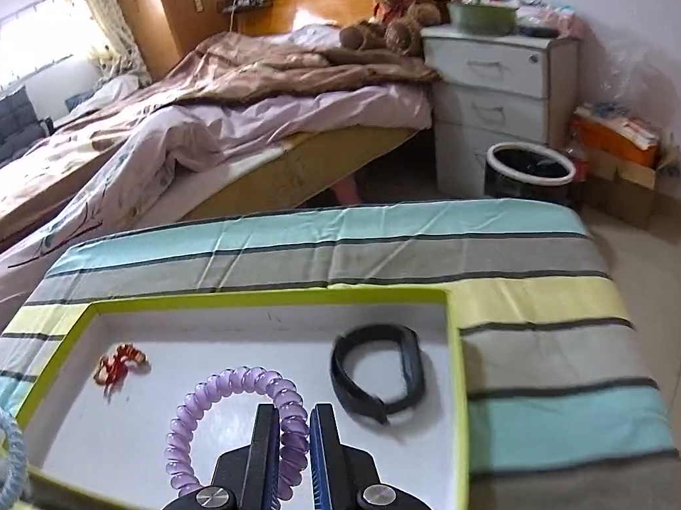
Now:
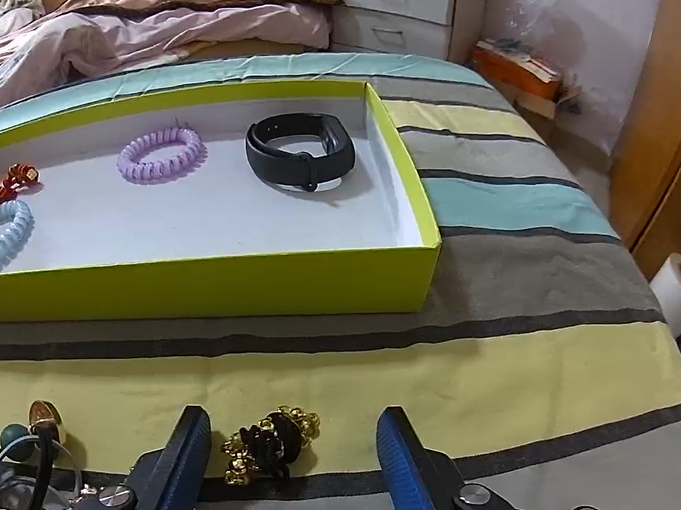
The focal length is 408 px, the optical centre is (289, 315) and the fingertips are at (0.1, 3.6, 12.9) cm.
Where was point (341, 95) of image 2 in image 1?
[422, 301]
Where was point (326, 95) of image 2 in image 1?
[408, 302]
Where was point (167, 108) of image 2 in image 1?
[260, 305]
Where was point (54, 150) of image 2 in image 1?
[159, 324]
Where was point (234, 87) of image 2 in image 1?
[322, 291]
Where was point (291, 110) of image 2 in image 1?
[374, 320]
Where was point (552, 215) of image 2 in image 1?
[608, 436]
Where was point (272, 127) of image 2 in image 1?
[357, 337]
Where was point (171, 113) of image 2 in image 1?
[264, 310]
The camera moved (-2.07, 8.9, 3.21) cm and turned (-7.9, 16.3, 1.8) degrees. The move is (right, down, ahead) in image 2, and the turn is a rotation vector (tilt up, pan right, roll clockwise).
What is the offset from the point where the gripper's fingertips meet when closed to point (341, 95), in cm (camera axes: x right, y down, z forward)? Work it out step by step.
Same point in image 1: (422, 301)
Lens distortion: too large to triangulate
Depth by eye ~ 21.7 cm
Right of the camera ~ 3.1 cm
Down from the camera ~ -13.2 cm
From the fingertips = (right, down, depth) - fingertips = (3.1, -13.2, 21.7) - (0.1, 3.6, 12.9) = (3.0, -16.8, 8.8) cm
Would the fingertips close on that exact spot? no
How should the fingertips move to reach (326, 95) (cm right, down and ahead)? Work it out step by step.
Same point in image 1: (408, 302)
Lens distortion: too large to triangulate
Depth by eye ~ 21.8 cm
Right of the camera ~ 2.2 cm
Down from the camera ~ -13.2 cm
From the fingertips = (right, down, depth) - fingertips = (2.2, -13.2, 21.8) - (0.1, 3.6, 12.9) = (2.1, -16.8, 8.9) cm
Would the fingertips close on that exact spot? no
